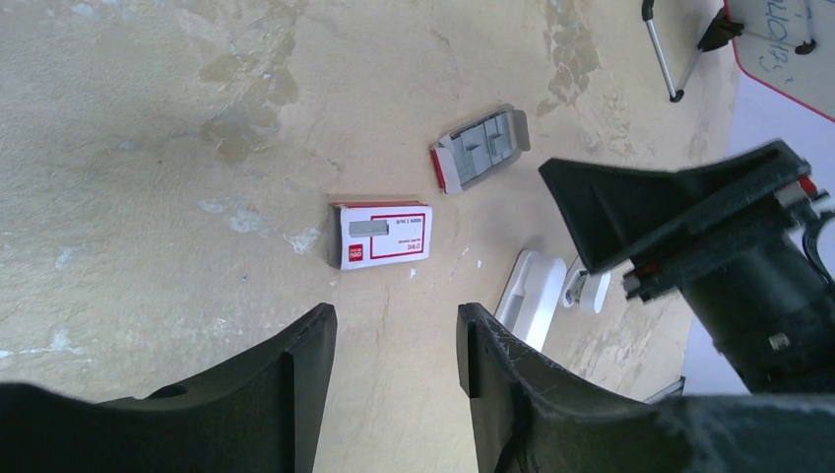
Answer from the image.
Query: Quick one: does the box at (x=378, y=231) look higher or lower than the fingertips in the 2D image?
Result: higher
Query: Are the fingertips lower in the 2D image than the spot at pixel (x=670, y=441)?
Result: no
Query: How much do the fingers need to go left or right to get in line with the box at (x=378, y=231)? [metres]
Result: left: 0.020 meters
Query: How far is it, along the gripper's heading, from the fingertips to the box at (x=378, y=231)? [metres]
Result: about 0.097 meters
